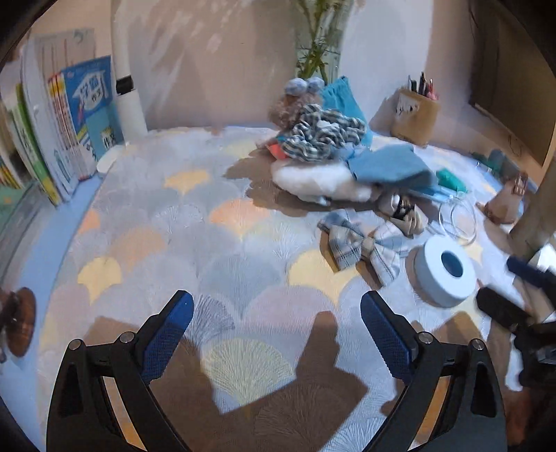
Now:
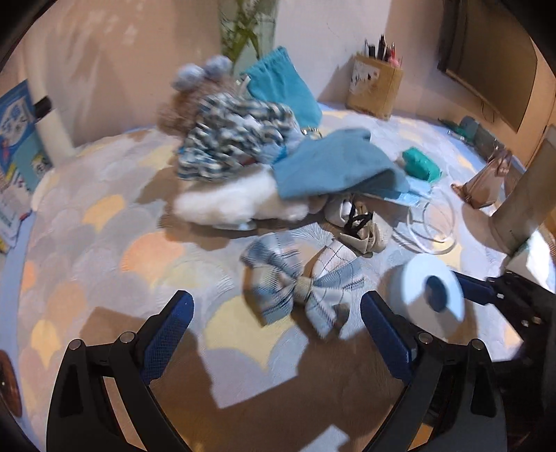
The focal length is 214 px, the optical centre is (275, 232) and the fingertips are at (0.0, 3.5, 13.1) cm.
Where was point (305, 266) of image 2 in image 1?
[365, 235]
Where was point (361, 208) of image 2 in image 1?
[406, 201]
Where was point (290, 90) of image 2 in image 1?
[349, 113]
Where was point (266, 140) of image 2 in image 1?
[348, 139]
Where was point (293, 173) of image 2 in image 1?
[362, 166]
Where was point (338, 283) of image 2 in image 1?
[391, 247]
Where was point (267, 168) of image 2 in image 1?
[342, 162]
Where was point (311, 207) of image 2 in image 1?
[372, 194]
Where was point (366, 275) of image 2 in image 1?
[409, 248]
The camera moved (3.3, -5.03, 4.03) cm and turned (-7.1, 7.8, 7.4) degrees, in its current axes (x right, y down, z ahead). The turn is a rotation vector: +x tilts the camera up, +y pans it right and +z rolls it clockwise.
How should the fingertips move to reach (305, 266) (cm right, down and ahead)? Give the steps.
Same point in image 1: (365, 235)
Lens distortion: small
Without the rotation = (365, 235) rotated by (7.1, -7.8, -7.4) degrees = (331, 199)
Shift in y = 199 - 266 = -67 px
Pixels from centre = 199 - 232 = -33 px
Depth = (focal length · move down - pixels from centre · move ahead) / shift = (214 · (-5.03) - (-33) · 4.03) / (-67) = (-1076.42 - (-132.99)) / (-67) = -943.43 / (-67) = 14.1 cm
Right of the camera = (x - centre x) · depth / focal length = (305 - 275) · 14.1 / 214 = 2.0 cm
Down from the camera = (y - centre y) · depth / focal length = (266 - 232) · 14.1 / 214 = 2.2 cm
Offset = (right, down, depth) - fingertips = (2.0, 2.2, 14.1) - (0.0, 3.5, 13.1) = (2.0, -1.3, 1.0) cm
Between the fingers? maybe
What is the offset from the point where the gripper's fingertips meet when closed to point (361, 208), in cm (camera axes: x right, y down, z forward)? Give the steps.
Same point in image 1: (406, 201)
Lens distortion: too large to triangulate
Depth ≈ 15.2 cm
Right of the camera ≈ 6.6 cm
Down from the camera ≈ -1.8 cm
Offset = (right, down, depth) - fingertips = (6.6, -1.8, 15.2) - (0.0, 3.5, 13.1) = (6.6, -5.3, 2.1) cm
Between the fingers? no
